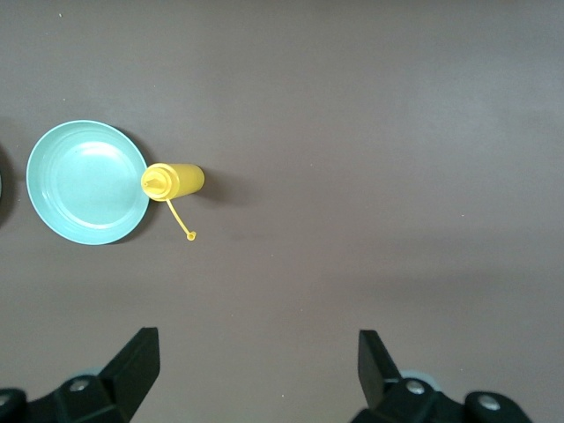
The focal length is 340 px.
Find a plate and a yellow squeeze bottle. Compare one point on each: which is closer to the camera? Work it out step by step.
Plate: pixel (86, 167), depth ≈ 55.2 cm
Yellow squeeze bottle: pixel (165, 182), depth ≈ 41.1 cm
Depths: 41.1 < 55.2
Answer: yellow squeeze bottle
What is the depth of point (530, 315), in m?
0.589
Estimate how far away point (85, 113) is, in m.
0.546
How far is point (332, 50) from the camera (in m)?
0.528
